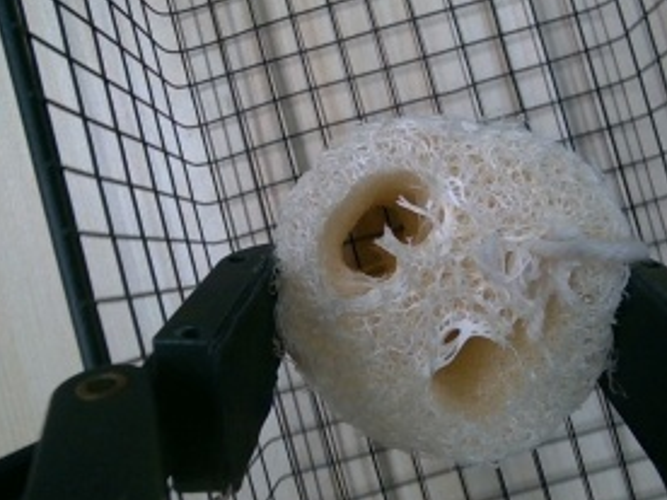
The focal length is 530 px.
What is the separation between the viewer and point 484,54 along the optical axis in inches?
6.61

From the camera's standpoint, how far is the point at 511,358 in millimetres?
76

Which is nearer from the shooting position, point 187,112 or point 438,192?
point 438,192

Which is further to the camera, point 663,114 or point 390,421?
point 663,114

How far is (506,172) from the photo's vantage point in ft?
0.244

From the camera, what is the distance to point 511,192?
0.074 m

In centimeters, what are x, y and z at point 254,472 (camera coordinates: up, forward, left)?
(-7.3, 17.7, 2.5)

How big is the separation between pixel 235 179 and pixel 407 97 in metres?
0.063

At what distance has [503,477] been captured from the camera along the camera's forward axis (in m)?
0.166

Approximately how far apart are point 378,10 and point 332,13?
15 millimetres

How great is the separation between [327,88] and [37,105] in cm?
9.4

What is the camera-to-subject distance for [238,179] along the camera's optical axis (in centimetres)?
17.8

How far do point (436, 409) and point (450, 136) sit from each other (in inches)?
1.61

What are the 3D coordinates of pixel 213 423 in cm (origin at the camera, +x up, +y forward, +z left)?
(-2.3, 7.1, 1.6)

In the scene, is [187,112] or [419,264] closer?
[419,264]

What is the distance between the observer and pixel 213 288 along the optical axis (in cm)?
8.3

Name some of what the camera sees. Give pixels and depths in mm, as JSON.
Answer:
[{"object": "pale round loofah sponge", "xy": [445, 298], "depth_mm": 75}]

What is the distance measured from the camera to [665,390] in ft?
0.228
